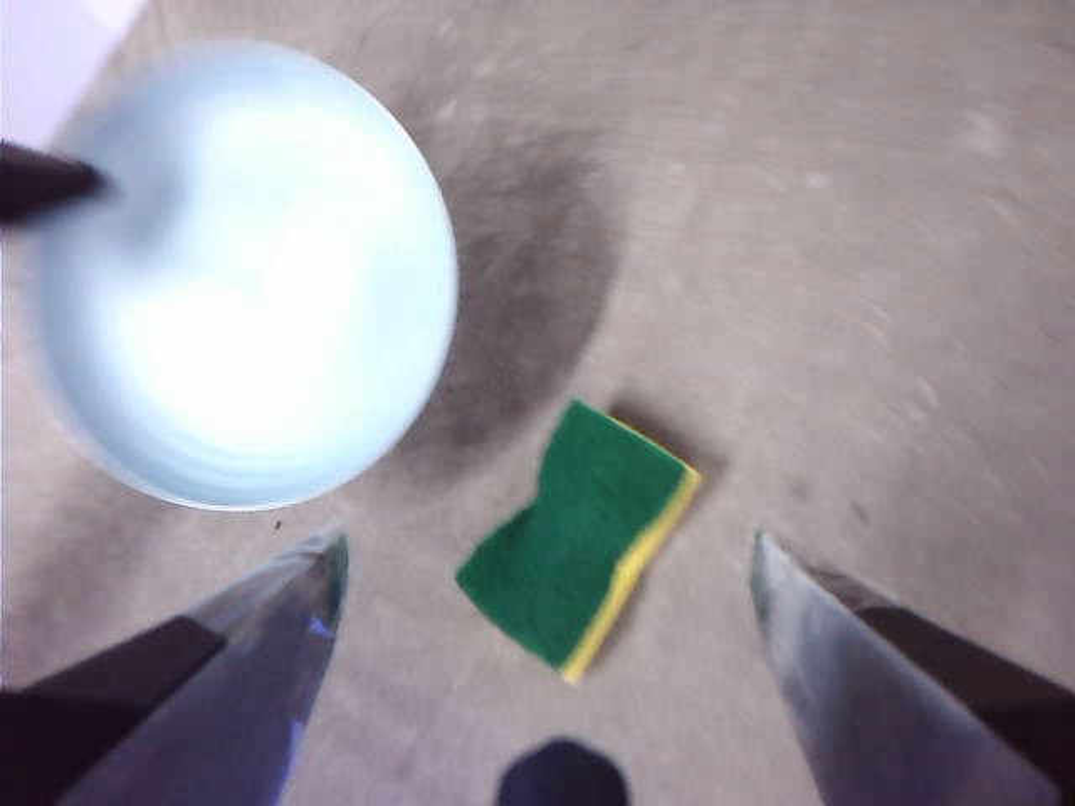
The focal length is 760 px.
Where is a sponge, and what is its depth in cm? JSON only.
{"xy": [578, 534], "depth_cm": 31.3}
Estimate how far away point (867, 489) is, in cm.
30.5
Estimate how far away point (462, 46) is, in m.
0.518
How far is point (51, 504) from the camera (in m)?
0.498
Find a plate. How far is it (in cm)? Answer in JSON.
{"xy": [254, 277], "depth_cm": 31.8}
